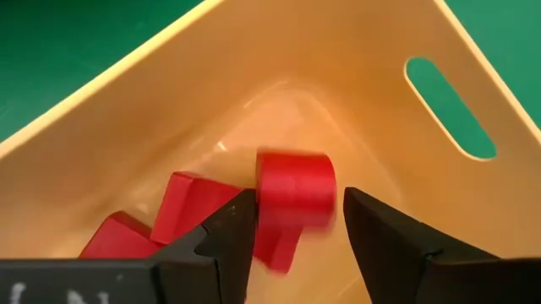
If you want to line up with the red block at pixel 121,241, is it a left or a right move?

left

